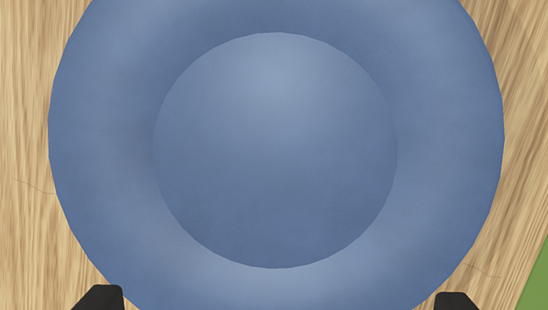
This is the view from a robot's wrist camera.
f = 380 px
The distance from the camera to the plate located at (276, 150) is 21 cm.
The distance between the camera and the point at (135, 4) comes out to 18 cm.
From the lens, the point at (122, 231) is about 22 cm away.
